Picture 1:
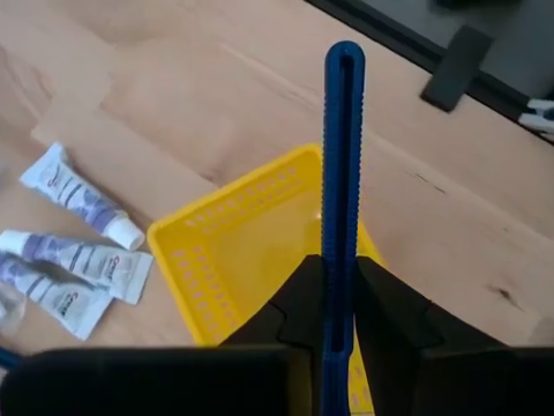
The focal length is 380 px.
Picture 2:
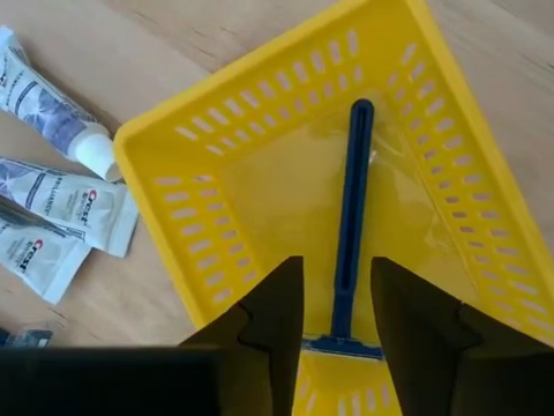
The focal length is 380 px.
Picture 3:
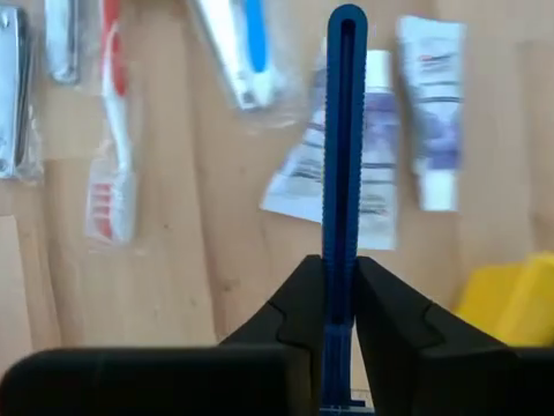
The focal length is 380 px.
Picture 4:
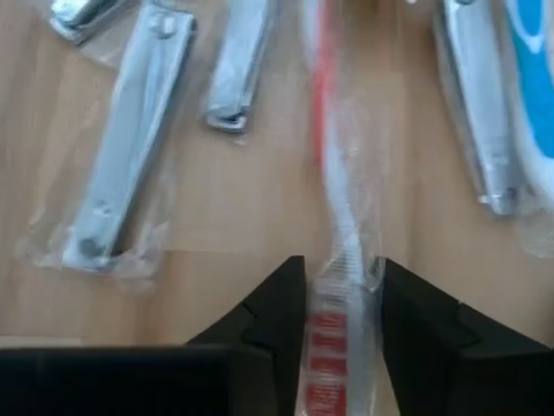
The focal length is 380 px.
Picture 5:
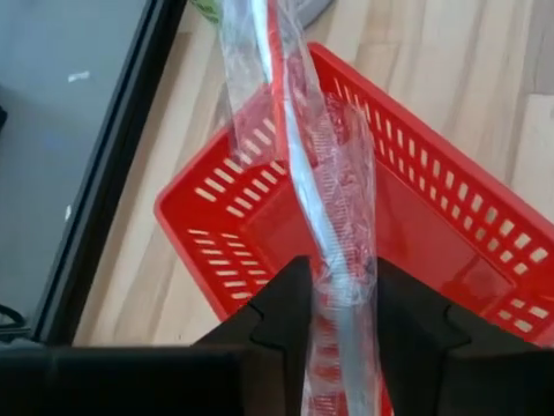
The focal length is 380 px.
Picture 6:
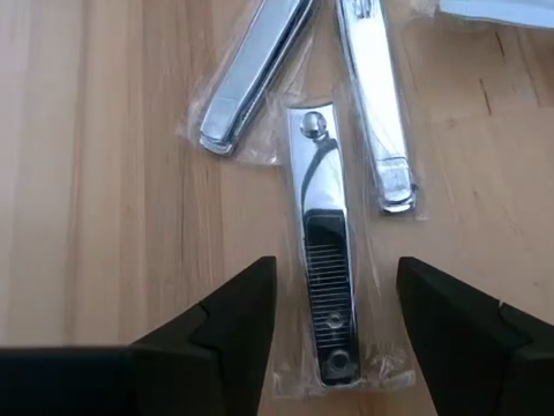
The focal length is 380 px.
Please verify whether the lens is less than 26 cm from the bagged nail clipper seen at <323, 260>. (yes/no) Yes
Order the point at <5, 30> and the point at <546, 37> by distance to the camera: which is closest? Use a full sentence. Of the point at <5, 30> and the point at <546, 37>, the camera is closer to the point at <546, 37>.
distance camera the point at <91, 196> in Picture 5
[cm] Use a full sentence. The z-distance from the camera to the point at <91, 196> in Picture 5 is 27.1 cm.
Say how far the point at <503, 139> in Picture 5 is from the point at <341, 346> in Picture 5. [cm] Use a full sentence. A straight line from the point at <503, 139> in Picture 5 to the point at <341, 346> in Picture 5 would be 14.3 cm long.
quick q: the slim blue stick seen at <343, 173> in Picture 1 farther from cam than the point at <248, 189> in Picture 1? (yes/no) No
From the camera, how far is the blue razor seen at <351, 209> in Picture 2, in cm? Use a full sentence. The blue razor seen at <351, 209> in Picture 2 sits 16.6 cm from the camera.
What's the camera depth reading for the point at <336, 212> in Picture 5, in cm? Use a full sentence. From where the picture was taken, the point at <336, 212> in Picture 5 is about 11.0 cm away.
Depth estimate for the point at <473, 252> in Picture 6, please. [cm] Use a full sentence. The depth of the point at <473, 252> in Picture 6 is 10.7 cm.
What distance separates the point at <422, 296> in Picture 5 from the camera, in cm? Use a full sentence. From the lens, the point at <422, 296> in Picture 5 is about 7.5 cm away.
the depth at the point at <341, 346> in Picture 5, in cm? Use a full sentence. The camera is separated from the point at <341, 346> in Picture 5 by 9.8 cm.
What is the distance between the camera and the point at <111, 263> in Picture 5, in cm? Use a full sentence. The scene depth at the point at <111, 263> in Picture 5 is 27.1 cm.
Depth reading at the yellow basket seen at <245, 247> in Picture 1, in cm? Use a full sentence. Relative to the camera, the yellow basket seen at <245, 247> in Picture 1 sits at a depth of 26.9 cm.
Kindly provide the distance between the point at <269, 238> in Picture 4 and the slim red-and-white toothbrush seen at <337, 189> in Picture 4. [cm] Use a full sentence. Measured in 3D, the distance from the point at <269, 238> in Picture 4 to the slim red-and-white toothbrush seen at <337, 189> in Picture 4 is 2.6 cm.
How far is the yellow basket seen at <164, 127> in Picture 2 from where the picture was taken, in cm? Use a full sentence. Measured from the camera, the yellow basket seen at <164, 127> in Picture 2 is 13.7 cm away.
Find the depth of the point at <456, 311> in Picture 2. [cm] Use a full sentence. From the lens, the point at <456, 311> in Picture 2 is about 6.8 cm away.
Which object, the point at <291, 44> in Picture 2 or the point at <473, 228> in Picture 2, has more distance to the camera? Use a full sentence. Checking the point at <291, 44> in Picture 2 against the point at <473, 228> in Picture 2, the farther from the camera turns out to be the point at <473, 228> in Picture 2.
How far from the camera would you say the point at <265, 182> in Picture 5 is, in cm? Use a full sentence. The point at <265, 182> in Picture 5 has a depth from the camera of 21.1 cm.
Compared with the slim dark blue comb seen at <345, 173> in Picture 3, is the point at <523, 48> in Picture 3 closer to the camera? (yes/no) No
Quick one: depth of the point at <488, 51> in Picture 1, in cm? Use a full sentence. The estimated depth of the point at <488, 51> in Picture 1 from the camera is 25.3 cm.
